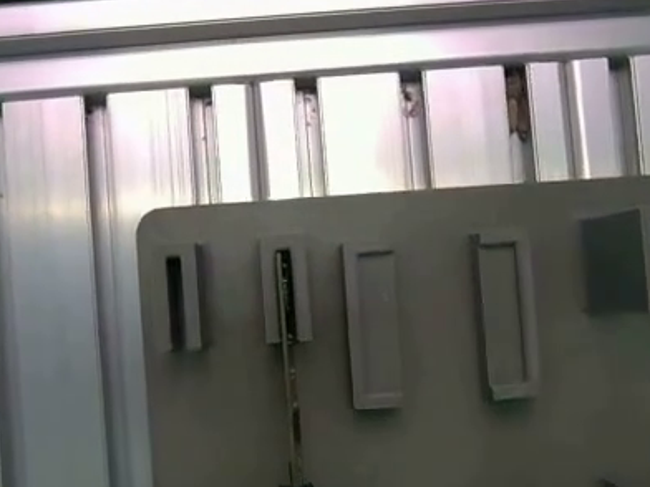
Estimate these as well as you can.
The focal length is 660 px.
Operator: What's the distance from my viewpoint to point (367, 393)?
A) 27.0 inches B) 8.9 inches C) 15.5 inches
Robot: B
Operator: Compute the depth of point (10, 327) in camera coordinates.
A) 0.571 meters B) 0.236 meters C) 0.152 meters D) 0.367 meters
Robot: B
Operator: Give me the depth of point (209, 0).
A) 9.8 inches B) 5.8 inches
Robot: A
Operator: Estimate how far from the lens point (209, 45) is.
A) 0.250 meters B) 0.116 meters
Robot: A
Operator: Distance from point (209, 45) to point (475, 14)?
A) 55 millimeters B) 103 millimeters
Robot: B
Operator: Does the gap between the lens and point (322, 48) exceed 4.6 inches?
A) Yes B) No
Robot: A
